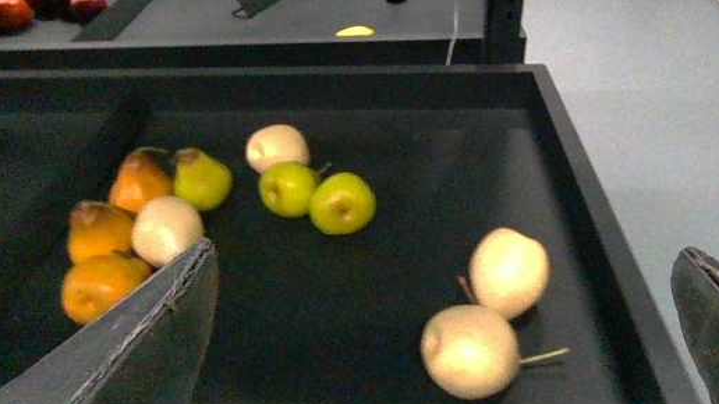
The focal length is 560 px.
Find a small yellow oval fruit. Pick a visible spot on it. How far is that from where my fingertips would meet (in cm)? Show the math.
Where the fingertips would meet: pixel (442, 263), depth ≈ 10.0 cm
Small yellow oval fruit: pixel (507, 263), depth ≈ 54.2 cm
Ahead = object depth - fingertip depth = 54.2 - 10.0 = 44.2 cm
Right of the fingertips ≈ 9.8 cm
Down from the fingertips ≈ 10.0 cm
Total distance = sqrt(ahead^2 + right^2 + down^2) = sqrt(44.2^2 + 9.8^2 + 10.0^2) = 46.4 cm
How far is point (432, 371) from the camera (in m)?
0.472
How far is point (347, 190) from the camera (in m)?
0.655
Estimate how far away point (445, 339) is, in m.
0.473
